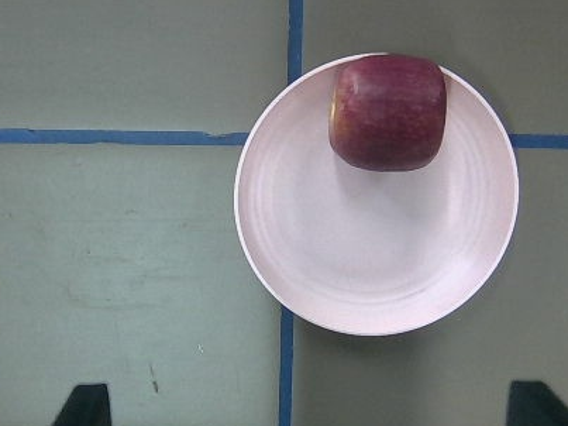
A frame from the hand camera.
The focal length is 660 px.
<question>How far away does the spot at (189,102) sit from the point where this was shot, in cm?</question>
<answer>47.2 cm</answer>
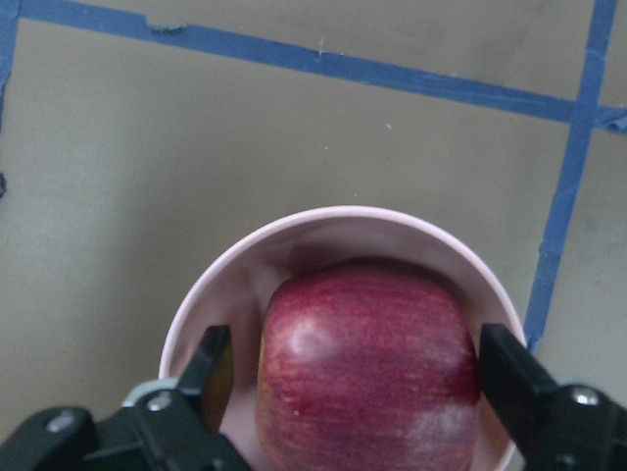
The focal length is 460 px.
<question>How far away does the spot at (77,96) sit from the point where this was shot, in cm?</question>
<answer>18.4 cm</answer>
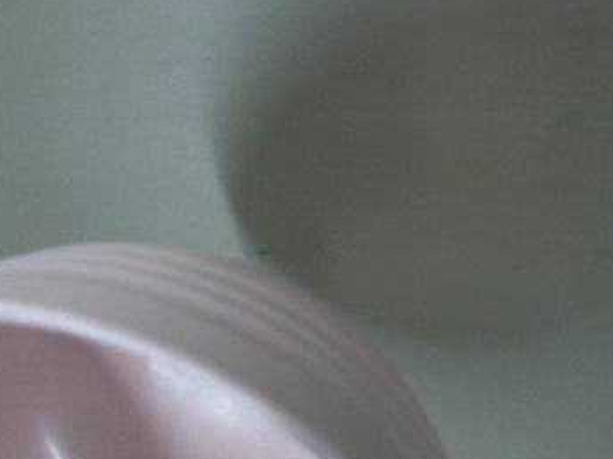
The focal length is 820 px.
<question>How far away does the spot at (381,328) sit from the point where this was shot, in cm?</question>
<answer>20.2 cm</answer>
